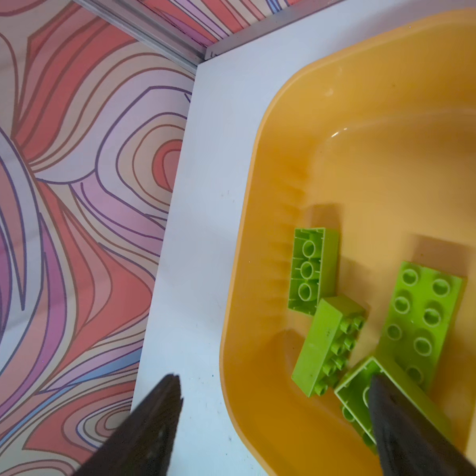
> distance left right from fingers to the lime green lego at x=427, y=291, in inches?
right by 3.6
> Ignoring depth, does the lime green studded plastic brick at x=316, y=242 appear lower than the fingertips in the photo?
no
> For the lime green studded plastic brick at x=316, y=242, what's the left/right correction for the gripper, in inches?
right by 1.5
